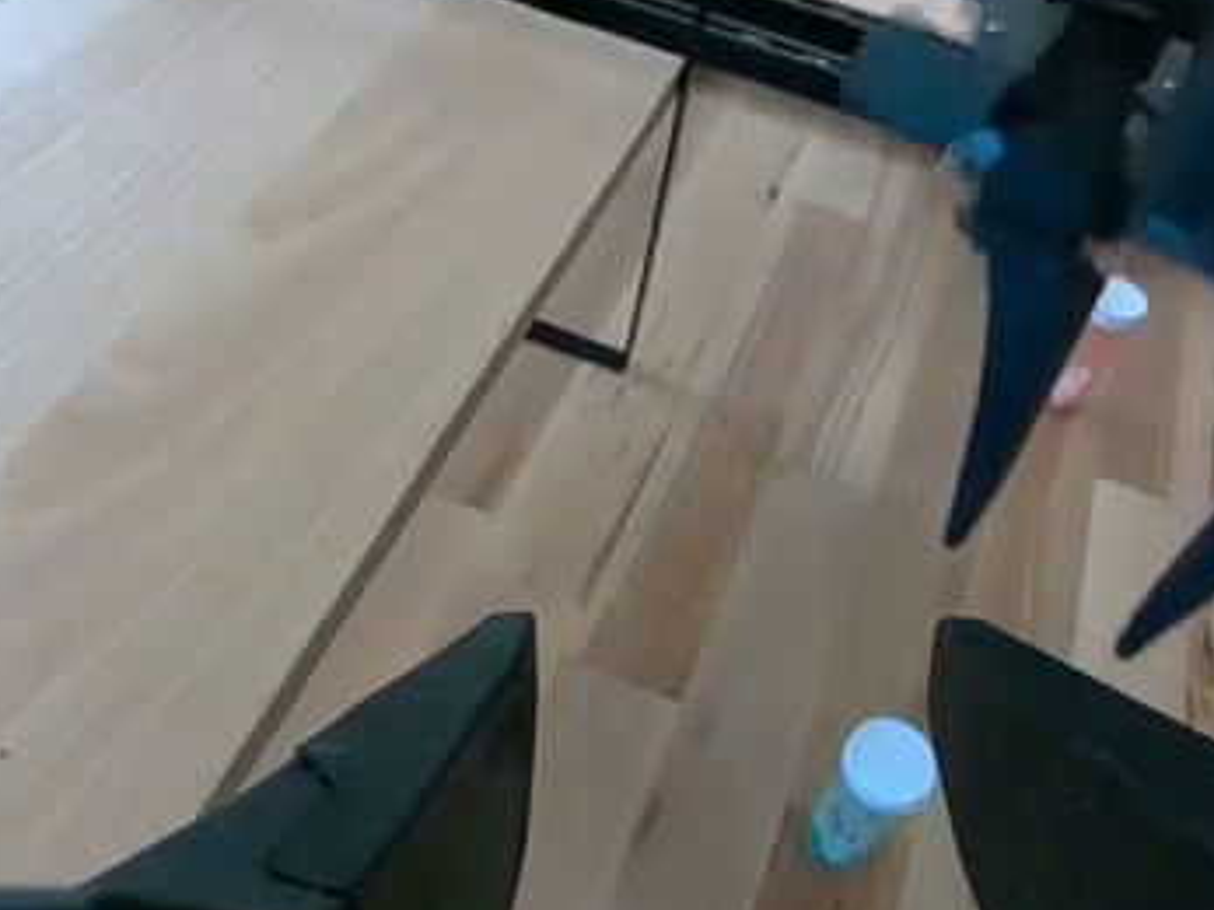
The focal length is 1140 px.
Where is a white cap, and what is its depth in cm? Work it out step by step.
Pixel: (890, 764)
Endpoints: (868, 808), (909, 726)
Span in pixels = √((909 - 868)² + (808 - 726)²) = 92 px
Real span ≈ 2.7 cm
Distance from the camera = focal length · real span / span in pixels = 1140 · 2.7 / 92 = 33.5 cm
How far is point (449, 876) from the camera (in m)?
0.072
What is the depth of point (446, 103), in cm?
34.0
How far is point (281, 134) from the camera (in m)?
0.320
